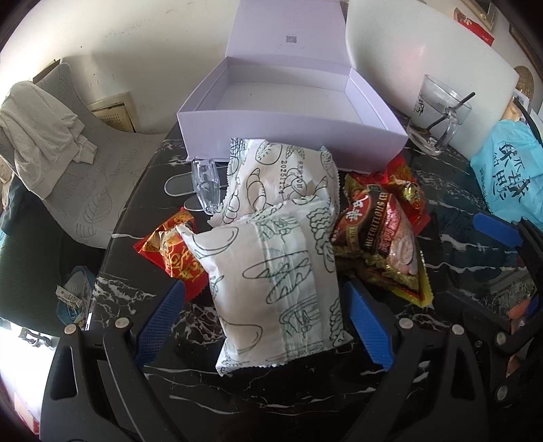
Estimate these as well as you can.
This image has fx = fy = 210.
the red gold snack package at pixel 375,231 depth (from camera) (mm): 122
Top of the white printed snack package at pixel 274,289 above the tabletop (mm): 63
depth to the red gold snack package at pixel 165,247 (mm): 125
